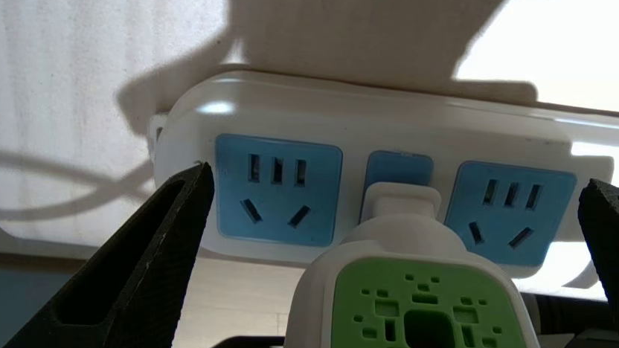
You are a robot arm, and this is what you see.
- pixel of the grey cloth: Not in frame.
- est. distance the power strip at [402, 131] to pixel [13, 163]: 12 cm.
